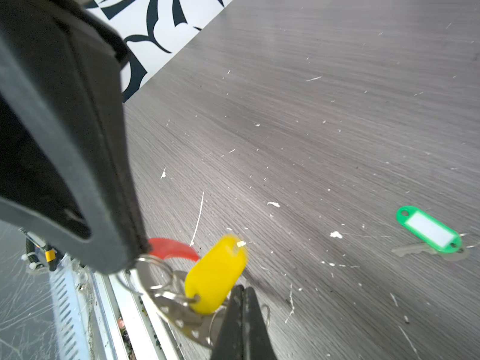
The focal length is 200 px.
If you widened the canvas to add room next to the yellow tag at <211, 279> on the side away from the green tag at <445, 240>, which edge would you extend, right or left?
Left.
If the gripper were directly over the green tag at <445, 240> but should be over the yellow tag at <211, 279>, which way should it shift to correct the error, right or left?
Left.
